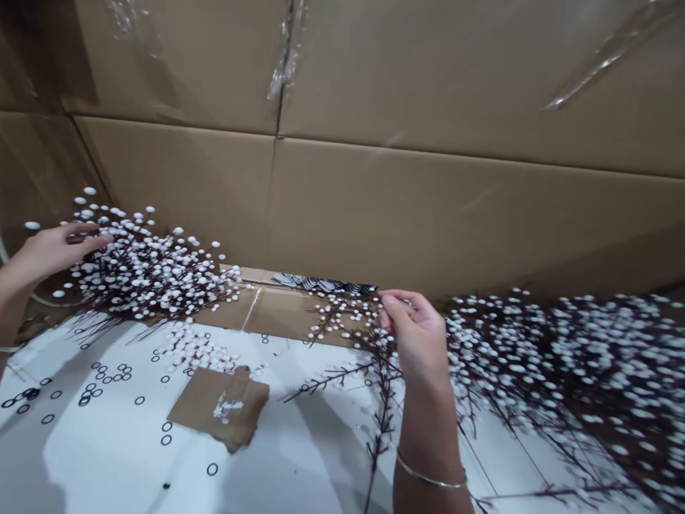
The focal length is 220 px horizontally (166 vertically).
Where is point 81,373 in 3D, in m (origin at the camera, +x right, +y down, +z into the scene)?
(-0.436, 0.265, 0.268)

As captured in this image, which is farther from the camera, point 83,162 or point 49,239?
point 83,162

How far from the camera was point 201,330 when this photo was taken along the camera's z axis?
0.408 m

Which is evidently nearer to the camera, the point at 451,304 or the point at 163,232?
the point at 163,232

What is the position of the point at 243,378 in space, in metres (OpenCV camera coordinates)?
(-0.165, 0.276, 0.345)

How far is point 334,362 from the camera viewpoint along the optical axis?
0.446 m

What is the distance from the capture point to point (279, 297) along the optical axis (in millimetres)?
562

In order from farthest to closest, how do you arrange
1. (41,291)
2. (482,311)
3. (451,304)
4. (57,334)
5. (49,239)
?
(451,304) > (482,311) > (57,334) > (41,291) > (49,239)

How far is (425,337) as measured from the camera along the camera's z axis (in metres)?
0.272

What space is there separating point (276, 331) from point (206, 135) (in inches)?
19.82

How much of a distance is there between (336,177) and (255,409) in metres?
0.514

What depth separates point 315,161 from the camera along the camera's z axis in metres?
0.373

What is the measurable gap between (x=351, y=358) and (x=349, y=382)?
0.056 m

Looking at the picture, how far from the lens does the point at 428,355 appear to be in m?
0.264

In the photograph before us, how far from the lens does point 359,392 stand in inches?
16.42

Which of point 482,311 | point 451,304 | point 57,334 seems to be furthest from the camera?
point 451,304

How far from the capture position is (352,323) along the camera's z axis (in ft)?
1.777

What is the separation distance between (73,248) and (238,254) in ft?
0.996

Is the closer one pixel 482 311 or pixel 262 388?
pixel 262 388

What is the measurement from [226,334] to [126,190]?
447 mm

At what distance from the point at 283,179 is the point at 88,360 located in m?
0.560

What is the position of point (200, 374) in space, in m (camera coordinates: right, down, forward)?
(-0.241, 0.273, 0.330)

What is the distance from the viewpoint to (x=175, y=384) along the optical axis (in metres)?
0.309
